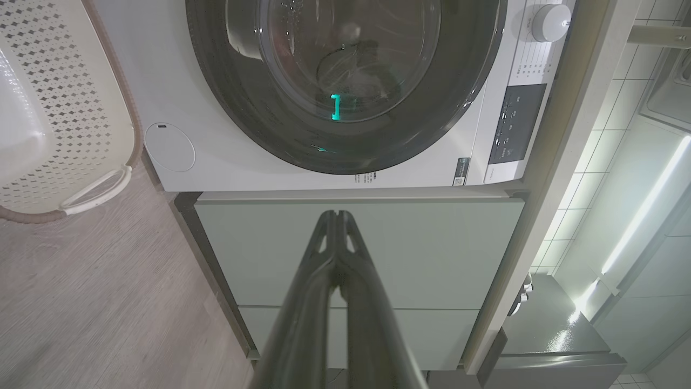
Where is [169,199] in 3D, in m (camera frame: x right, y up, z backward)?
(-0.454, -0.035, -0.687)

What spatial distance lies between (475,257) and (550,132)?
338mm

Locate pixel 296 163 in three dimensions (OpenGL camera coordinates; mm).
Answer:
(-94, 42, -521)

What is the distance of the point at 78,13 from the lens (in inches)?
13.04

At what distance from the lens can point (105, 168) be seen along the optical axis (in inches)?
15.04

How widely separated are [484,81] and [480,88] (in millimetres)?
13

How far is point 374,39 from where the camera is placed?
45.3 cm

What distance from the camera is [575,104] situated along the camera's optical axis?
0.45 meters

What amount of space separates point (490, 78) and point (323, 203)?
0.41 metres

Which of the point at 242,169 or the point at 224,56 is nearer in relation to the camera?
the point at 224,56

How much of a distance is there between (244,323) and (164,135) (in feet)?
2.30

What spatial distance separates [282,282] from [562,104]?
789 mm

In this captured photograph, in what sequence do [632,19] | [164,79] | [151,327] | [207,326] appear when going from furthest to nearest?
[207,326]
[151,327]
[164,79]
[632,19]

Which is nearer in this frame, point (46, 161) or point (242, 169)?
point (46, 161)

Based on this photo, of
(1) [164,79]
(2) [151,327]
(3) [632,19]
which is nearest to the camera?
(3) [632,19]

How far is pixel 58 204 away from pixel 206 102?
282 millimetres

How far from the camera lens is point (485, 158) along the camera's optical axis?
0.52 meters

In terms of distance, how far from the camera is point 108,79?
37.7 cm

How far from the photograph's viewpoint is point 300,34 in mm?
462

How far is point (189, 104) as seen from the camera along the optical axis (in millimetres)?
513

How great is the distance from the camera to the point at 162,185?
2.055 ft

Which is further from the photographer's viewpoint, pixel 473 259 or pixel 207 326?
pixel 207 326

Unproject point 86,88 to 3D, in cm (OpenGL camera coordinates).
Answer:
(-38.6, 14.5, -38.1)
